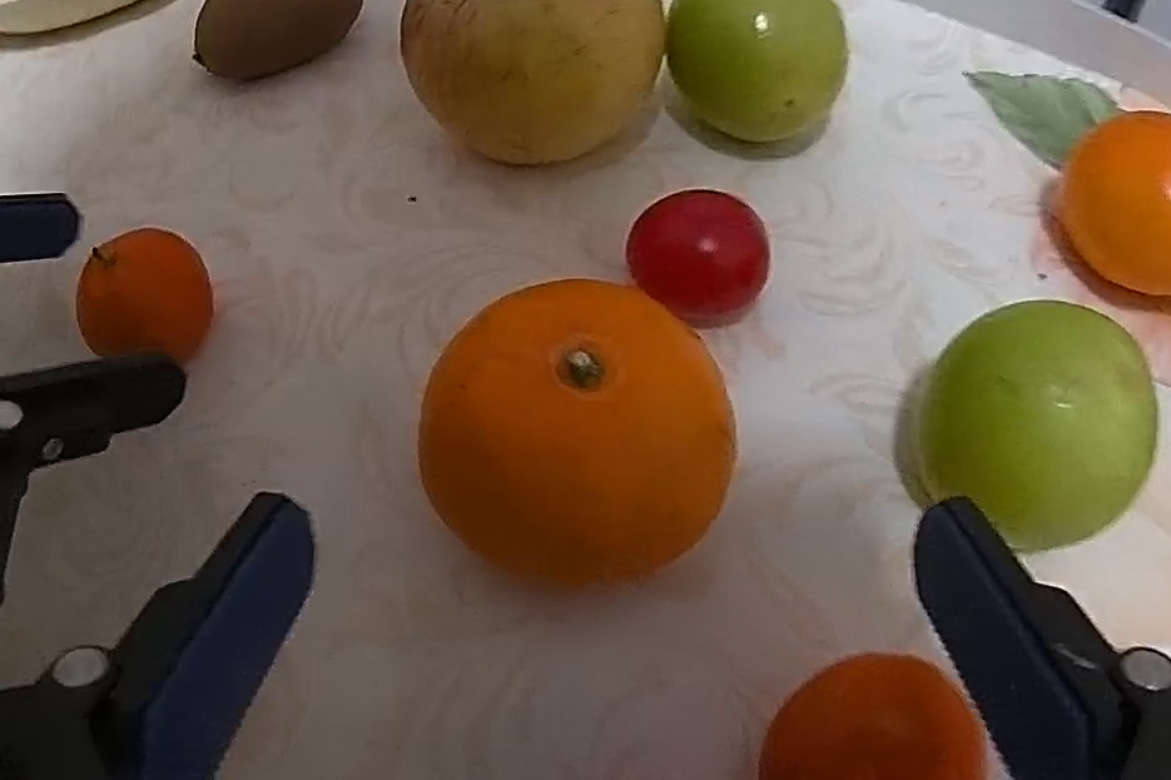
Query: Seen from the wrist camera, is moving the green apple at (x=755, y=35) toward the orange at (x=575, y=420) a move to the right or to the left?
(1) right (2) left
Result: (2)
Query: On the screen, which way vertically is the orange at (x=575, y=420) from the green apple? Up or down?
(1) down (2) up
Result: (1)
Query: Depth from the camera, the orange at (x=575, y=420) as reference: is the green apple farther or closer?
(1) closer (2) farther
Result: (2)
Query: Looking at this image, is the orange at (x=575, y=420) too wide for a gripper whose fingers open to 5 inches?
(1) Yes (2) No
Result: (2)
